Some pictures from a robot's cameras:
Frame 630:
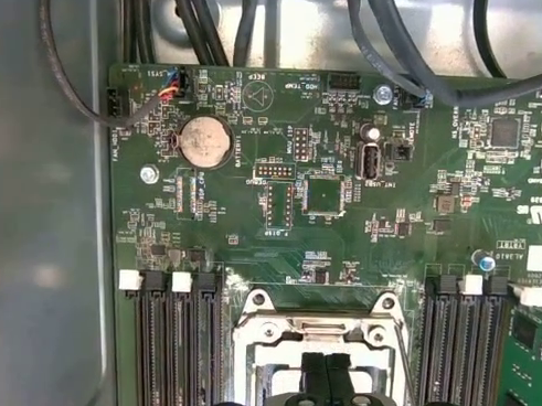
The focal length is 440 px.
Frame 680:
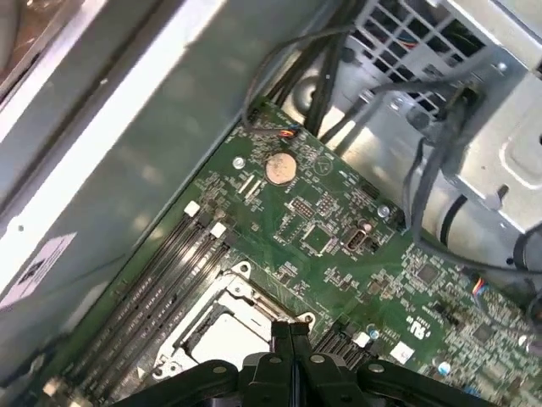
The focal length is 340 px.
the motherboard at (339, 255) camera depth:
22.5 cm
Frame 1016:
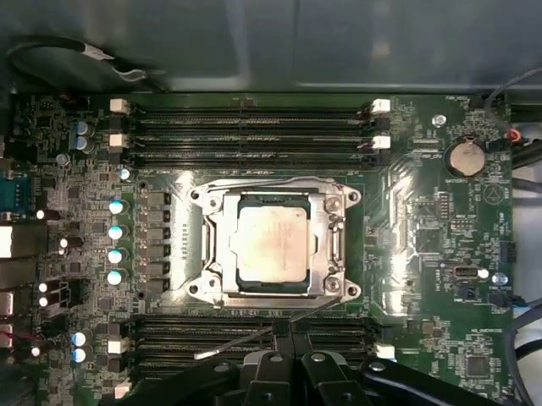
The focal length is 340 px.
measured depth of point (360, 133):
19.8 cm
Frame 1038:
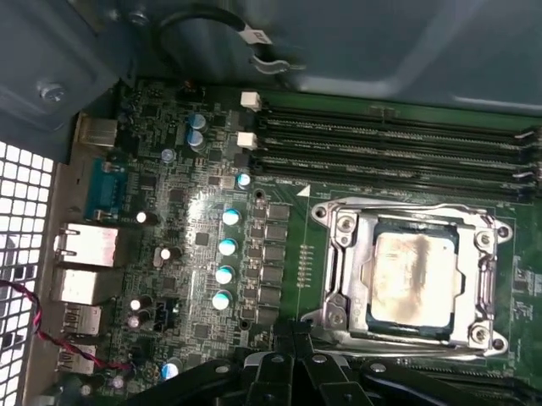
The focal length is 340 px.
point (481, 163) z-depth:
17.3 cm
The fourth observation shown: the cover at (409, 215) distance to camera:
16.9 cm
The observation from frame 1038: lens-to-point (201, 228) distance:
17.3 cm
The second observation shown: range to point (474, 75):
16.4 cm
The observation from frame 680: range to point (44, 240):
7.7 cm
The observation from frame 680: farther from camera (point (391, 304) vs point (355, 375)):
point (391, 304)
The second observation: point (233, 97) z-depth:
17.8 cm
